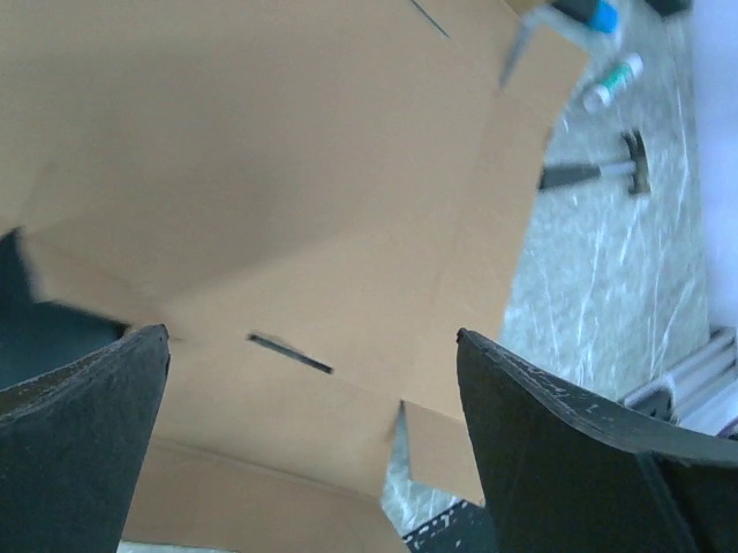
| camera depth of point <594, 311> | 19 in |
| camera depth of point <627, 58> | 19 in |
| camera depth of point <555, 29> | 17 in |
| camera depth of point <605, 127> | 20 in |
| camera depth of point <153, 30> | 10 in |
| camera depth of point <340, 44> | 13 in |
